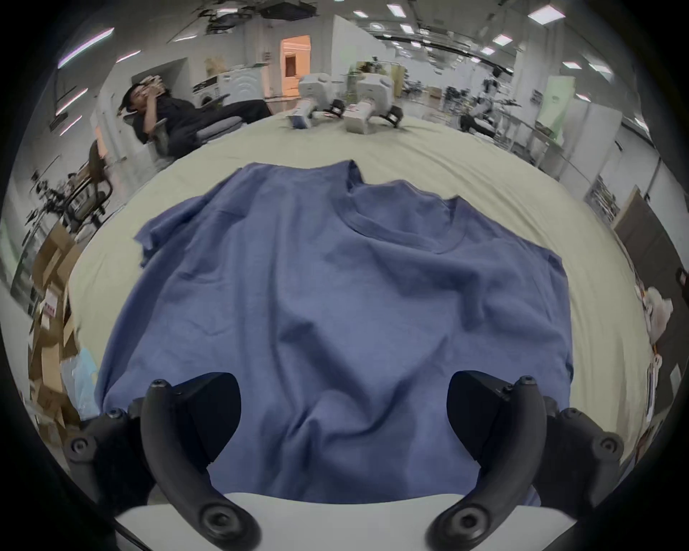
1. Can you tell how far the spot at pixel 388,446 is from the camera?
about 110 millimeters
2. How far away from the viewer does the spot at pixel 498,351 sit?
about 152 millimeters
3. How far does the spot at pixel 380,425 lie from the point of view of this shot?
about 121 millimeters
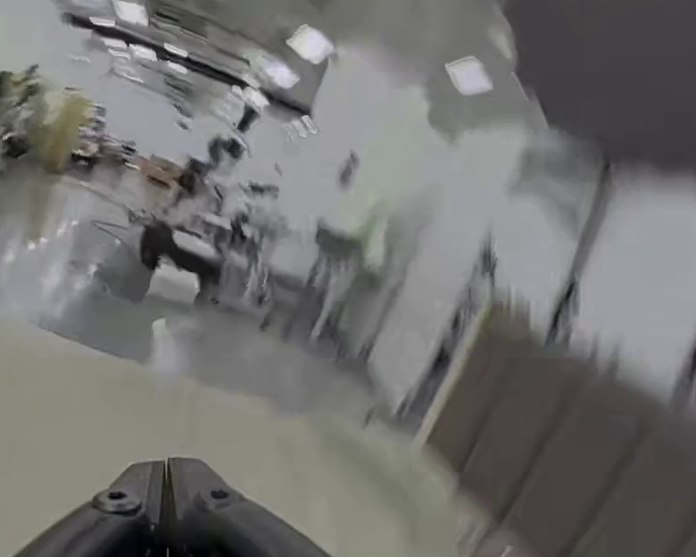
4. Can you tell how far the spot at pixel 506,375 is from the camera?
about 994 millimeters
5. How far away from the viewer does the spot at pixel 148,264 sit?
about 3843 millimeters
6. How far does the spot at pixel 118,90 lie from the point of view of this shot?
about 6103 millimeters
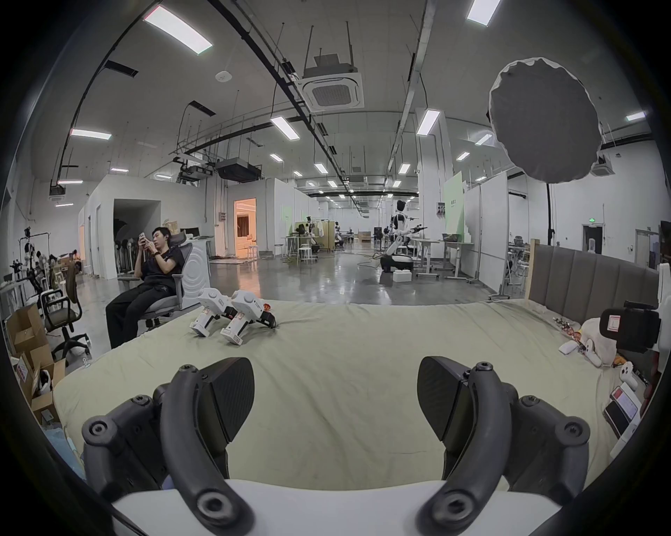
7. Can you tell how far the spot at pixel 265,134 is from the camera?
about 5580 millimeters
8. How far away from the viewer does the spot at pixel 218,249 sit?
about 6531 millimeters
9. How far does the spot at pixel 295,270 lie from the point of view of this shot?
about 4692 millimeters
